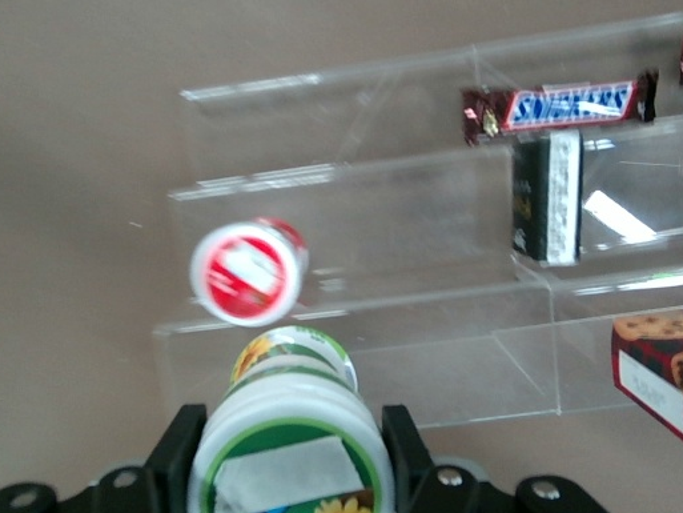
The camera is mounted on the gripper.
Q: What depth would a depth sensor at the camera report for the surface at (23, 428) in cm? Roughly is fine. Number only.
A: 47
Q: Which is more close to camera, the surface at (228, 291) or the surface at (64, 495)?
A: surface at (228, 291)
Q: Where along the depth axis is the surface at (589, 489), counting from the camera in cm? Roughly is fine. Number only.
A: 47
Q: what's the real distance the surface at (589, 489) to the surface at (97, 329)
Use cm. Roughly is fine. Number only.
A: 47
